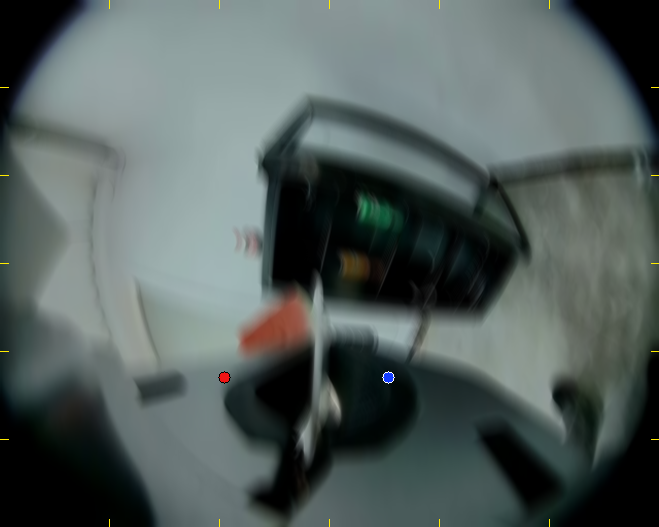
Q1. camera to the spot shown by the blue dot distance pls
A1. ~59 mm

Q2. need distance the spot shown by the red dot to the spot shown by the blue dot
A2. ~71 mm

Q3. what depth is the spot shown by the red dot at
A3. ~47 mm

